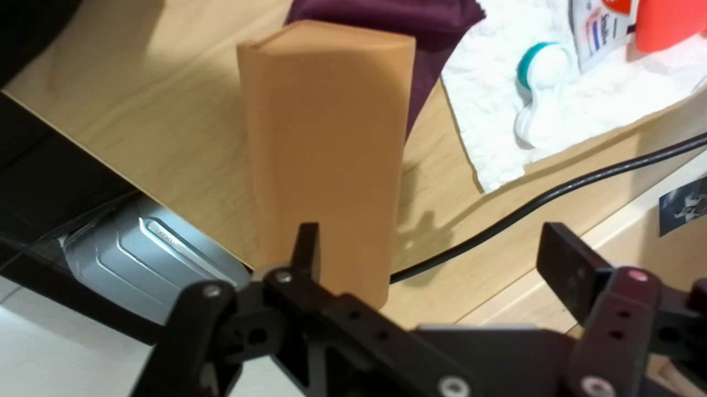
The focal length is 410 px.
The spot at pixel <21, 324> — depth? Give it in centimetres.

91.9

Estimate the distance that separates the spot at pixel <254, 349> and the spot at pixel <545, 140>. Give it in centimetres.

24.4

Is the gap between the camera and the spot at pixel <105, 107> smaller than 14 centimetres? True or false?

false

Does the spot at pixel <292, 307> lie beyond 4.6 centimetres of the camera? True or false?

true

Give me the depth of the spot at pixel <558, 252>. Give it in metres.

0.147

